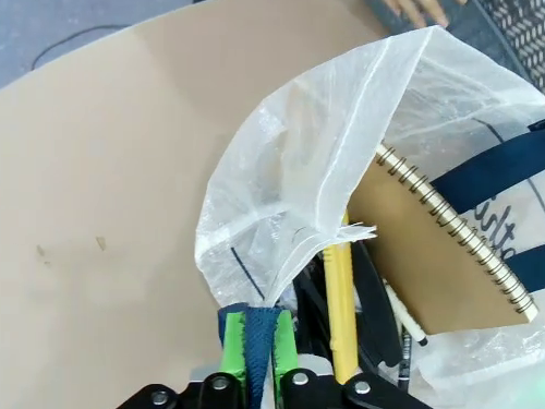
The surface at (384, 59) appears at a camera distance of 144 millimeters.
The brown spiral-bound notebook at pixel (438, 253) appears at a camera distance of 193 millimeters.
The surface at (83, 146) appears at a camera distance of 331 millimeters.
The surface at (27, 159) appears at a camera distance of 316 millimeters.
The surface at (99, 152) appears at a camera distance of 335 millimeters.
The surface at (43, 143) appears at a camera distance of 322 millimeters.
